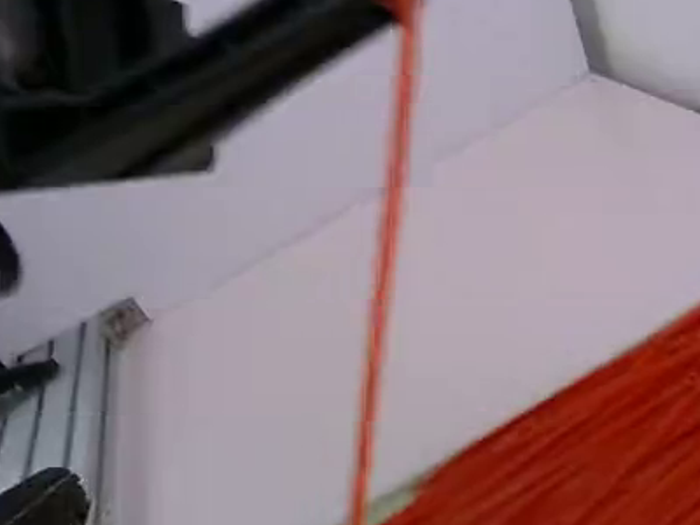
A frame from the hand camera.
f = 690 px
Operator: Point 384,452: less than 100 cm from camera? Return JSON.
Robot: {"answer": true}
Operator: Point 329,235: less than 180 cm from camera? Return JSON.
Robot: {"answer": true}
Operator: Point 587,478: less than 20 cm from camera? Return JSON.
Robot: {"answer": false}
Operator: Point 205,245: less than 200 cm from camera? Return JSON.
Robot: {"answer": true}
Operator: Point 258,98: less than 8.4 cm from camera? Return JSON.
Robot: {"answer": false}
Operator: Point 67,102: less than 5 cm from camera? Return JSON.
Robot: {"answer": false}
